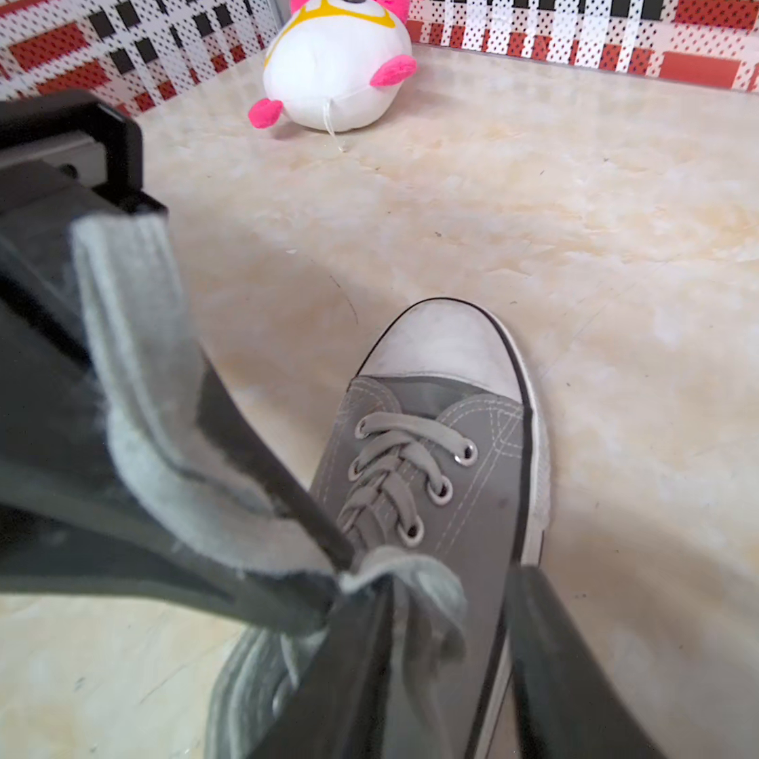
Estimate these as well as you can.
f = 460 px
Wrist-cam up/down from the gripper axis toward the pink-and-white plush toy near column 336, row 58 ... up
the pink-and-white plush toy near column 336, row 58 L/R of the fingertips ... left
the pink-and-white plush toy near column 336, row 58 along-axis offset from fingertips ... 34 centimetres
